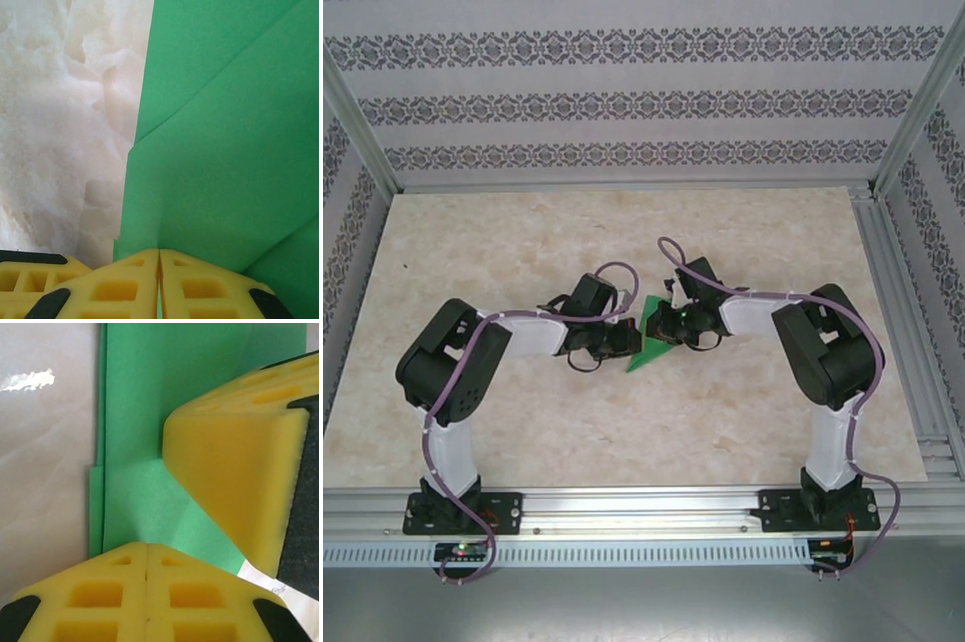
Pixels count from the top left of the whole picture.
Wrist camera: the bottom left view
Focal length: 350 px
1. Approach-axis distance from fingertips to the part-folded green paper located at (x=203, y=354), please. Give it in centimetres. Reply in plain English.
Looking down the gripper's axis, the fingertips are behind the part-folded green paper located at (x=203, y=354) by 3.0 centimetres.
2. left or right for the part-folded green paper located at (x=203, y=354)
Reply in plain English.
Relative to the end effector, the part-folded green paper located at (x=203, y=354) falls on the right.
